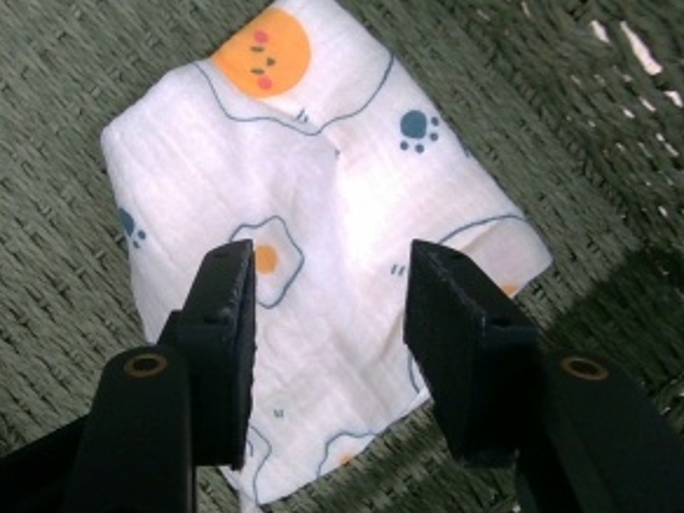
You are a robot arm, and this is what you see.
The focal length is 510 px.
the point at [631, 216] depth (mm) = 211
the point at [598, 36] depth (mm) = 147
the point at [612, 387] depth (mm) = 68
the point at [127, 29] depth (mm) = 189
